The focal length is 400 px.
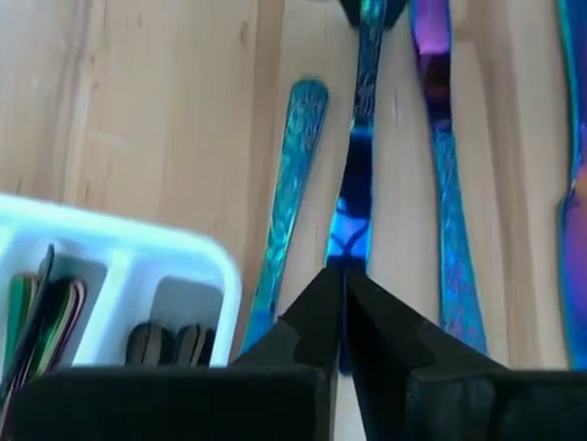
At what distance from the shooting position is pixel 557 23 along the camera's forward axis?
0.198 metres

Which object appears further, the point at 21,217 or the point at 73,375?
the point at 21,217

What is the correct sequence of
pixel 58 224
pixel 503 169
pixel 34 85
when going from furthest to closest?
1. pixel 34 85
2. pixel 503 169
3. pixel 58 224

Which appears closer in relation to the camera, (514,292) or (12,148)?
(514,292)

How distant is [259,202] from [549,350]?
145mm

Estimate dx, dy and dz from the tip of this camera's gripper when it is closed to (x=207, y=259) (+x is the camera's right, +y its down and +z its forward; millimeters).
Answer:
(-46, -4, 42)

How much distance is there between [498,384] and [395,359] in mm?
28

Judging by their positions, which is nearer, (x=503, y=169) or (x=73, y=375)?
(x=73, y=375)

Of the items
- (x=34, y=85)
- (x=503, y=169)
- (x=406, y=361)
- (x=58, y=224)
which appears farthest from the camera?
(x=34, y=85)

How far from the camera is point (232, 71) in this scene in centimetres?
20.8

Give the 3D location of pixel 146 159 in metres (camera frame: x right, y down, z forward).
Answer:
(-0.074, -0.031, 0.202)

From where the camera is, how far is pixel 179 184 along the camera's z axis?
0.198 metres

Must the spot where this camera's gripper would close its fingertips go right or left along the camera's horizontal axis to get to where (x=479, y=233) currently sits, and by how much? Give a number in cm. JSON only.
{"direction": "right", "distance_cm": 7.3}

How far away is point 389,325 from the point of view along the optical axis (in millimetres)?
72

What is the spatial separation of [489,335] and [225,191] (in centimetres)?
13.8

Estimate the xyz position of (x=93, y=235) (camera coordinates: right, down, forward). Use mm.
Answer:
(-83, 6, 166)

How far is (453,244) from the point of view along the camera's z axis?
0.588 feet

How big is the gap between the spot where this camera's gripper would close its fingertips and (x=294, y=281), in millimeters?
77

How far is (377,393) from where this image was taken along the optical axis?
0.073 metres

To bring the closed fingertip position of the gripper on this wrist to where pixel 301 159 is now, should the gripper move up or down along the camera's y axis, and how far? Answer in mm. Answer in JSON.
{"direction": "up", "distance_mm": 47}

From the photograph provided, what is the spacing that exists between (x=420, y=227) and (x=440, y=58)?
0.286 feet

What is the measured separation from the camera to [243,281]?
7.33 inches

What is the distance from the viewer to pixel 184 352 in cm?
17.2

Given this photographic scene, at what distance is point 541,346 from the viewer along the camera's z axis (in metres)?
0.169

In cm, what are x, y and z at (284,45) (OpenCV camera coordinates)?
(-0.5, -9.2, 20.9)

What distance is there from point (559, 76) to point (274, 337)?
0.206 m

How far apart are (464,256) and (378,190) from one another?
0.161ft
